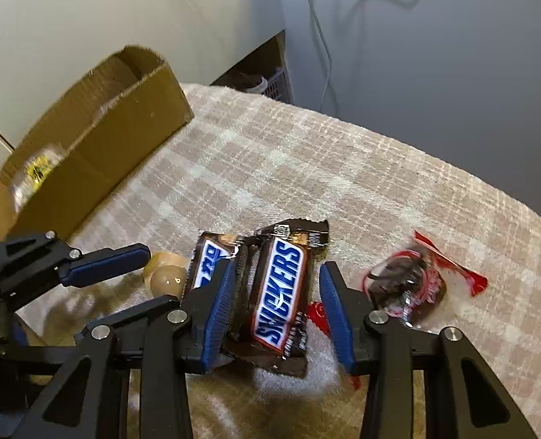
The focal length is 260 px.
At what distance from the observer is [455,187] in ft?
0.458

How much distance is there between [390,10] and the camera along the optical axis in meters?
0.342

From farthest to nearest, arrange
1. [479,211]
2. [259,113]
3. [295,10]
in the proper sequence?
[295,10] > [259,113] > [479,211]

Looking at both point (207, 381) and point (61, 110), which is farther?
point (61, 110)

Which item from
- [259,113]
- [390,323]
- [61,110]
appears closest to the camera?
[390,323]

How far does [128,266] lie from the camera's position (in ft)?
0.465

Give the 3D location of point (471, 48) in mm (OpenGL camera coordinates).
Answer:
(375, 309, -290)

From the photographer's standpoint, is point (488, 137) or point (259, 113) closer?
point (259, 113)

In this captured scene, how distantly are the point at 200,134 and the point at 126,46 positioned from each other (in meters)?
0.183

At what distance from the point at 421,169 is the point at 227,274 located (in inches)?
5.45

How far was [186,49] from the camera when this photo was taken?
38.0cm

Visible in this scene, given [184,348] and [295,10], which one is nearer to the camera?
[184,348]

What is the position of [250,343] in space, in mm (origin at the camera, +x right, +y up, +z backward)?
(-10, -59, -115)

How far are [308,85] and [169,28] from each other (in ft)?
1.472

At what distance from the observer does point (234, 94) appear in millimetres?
225

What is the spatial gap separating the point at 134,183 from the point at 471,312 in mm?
260

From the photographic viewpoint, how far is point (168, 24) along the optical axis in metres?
0.322

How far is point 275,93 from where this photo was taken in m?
0.682

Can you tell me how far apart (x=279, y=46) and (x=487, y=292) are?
2.315 ft

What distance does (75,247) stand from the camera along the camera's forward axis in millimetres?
186

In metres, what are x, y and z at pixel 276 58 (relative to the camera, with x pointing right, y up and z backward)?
(0.015, 0.441, -0.618)

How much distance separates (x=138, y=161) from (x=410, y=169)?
0.219 meters

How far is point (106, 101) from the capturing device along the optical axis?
0.271 m
